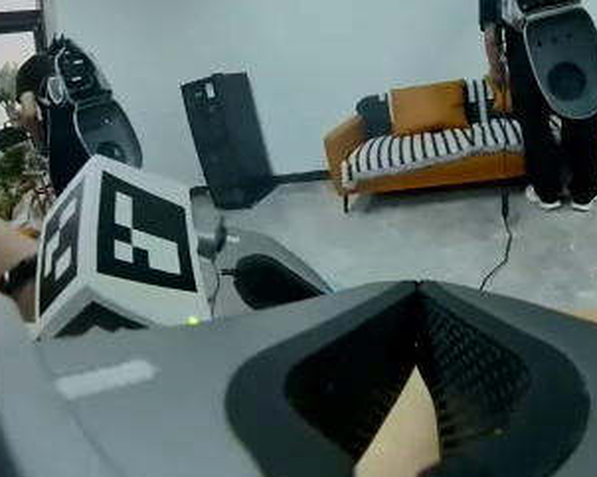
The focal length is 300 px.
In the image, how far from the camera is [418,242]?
4.582ft

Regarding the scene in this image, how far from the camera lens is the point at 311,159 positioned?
245.5cm

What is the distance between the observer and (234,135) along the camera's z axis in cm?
224.3

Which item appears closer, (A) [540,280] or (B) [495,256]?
(A) [540,280]

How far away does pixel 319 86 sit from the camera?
2.07 m

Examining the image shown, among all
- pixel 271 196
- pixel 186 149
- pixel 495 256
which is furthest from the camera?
pixel 186 149

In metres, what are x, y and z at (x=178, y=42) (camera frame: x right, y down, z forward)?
(-1.208, -1.608, 2.410)

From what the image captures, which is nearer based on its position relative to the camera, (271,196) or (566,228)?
(566,228)

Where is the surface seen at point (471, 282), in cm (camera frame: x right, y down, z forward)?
(64.6, 20.8, 106.7)

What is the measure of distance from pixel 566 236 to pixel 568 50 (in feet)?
2.72

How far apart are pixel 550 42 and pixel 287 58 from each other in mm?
1872

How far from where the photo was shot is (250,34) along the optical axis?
6.845 feet

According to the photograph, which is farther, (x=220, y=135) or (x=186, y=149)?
(x=186, y=149)

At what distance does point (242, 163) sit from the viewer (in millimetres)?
2353

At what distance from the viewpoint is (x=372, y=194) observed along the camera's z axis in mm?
1989

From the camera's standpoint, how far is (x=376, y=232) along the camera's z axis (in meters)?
1.61

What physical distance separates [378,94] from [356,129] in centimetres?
36.9

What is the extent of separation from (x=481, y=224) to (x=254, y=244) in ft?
4.60

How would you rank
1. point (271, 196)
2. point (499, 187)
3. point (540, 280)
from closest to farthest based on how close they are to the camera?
point (540, 280)
point (499, 187)
point (271, 196)

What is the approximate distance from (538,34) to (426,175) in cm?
91.7

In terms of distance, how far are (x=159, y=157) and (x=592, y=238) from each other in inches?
142.71

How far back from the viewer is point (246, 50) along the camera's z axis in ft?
7.13

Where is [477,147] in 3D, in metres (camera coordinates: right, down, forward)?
(0.881, -0.424, 1.259)
